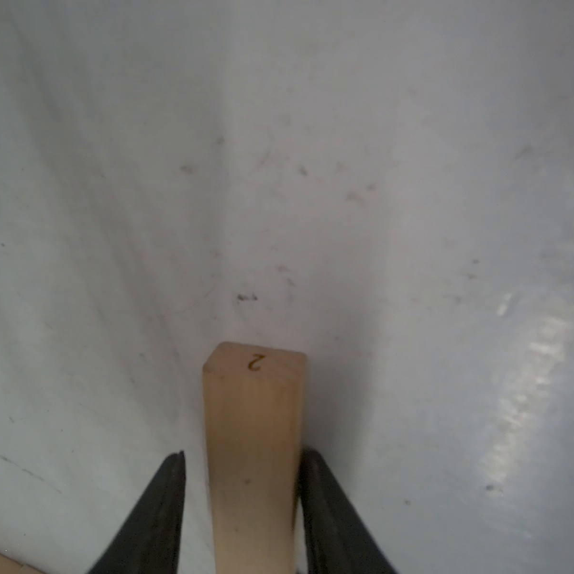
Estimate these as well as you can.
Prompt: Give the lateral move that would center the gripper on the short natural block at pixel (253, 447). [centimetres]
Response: Right 0.2 cm.

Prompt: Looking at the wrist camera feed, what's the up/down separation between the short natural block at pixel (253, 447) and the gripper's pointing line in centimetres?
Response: Up 1.9 cm.

